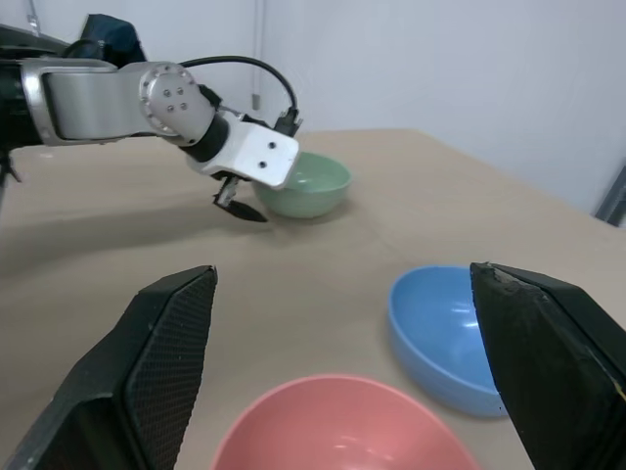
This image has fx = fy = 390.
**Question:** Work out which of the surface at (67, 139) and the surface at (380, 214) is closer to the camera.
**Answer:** It's the surface at (67, 139).

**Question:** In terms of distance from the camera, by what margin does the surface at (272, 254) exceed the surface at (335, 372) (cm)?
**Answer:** About 11.7 centimeters further away.

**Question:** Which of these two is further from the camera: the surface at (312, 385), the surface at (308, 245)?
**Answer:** The surface at (308, 245) sits farther back.

